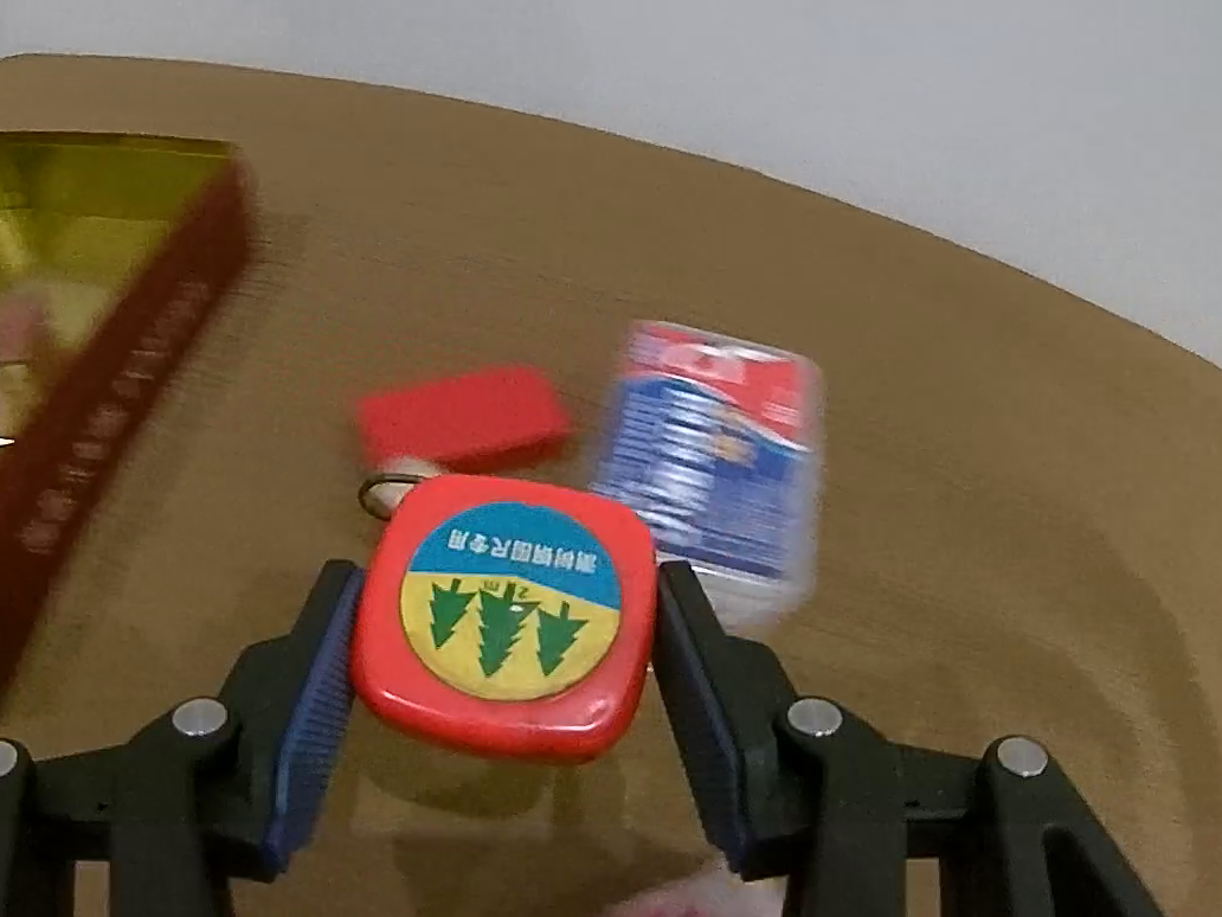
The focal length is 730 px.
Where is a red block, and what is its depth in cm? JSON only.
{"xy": [465, 417], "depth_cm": 24.0}
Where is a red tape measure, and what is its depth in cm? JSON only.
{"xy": [507, 624], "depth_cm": 10.2}
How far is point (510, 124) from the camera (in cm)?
40.5
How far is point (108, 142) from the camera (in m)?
0.304
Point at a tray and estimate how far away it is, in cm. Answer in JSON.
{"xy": [116, 382], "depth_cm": 22.7}
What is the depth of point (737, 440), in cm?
21.1
